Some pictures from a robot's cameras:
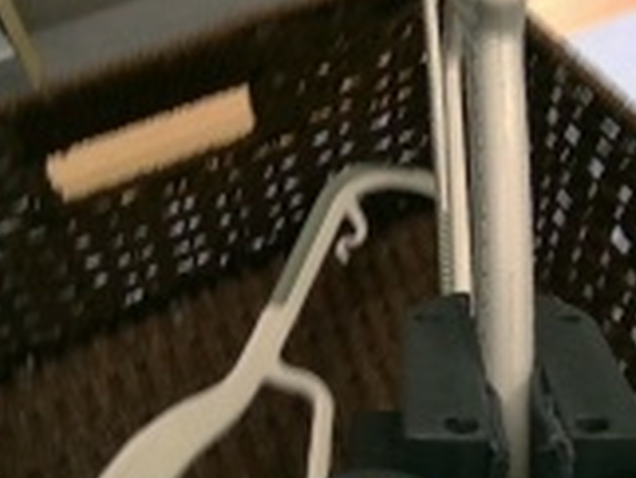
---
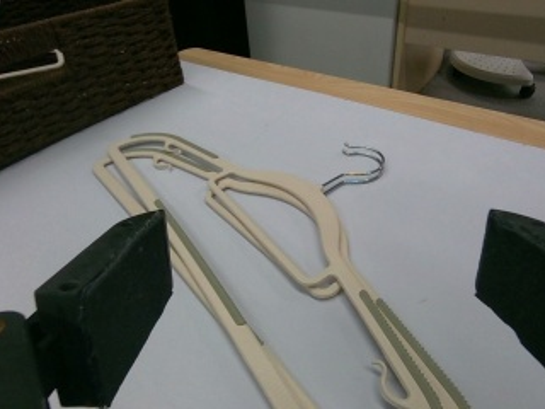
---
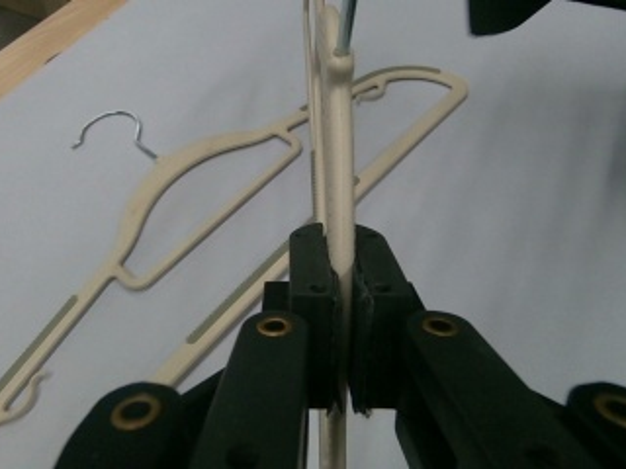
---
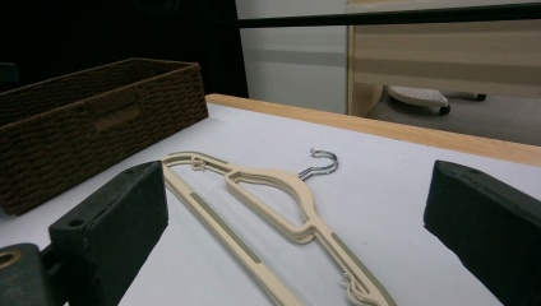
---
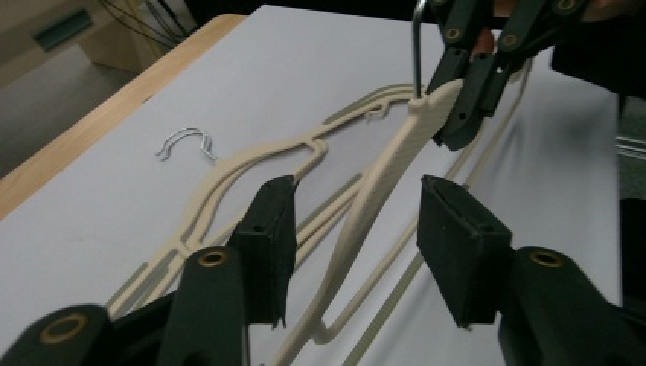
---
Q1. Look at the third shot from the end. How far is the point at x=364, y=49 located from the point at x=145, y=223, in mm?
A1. Straight line: 235mm.

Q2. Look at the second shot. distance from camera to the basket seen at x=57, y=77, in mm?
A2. Estimated at 413mm.

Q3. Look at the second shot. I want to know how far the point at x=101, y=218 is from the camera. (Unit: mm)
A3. Somewhere near 330mm.

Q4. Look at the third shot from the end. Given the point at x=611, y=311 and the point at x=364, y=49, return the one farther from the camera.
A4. The point at x=364, y=49, it's more distant.

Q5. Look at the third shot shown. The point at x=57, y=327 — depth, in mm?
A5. 235mm.

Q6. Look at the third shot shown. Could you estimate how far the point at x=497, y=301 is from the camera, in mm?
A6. Maybe 242mm.

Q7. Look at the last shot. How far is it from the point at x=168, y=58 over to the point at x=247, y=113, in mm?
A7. The distance is about 243mm.

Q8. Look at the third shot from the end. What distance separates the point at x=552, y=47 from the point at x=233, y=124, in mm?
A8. Roughly 272mm in a straight line.

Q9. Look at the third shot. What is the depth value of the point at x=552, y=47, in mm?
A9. 361mm or so.

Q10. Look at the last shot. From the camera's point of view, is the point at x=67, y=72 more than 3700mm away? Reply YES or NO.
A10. NO

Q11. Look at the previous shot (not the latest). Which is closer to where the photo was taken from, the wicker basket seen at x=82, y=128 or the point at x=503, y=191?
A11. The point at x=503, y=191 sits closer.

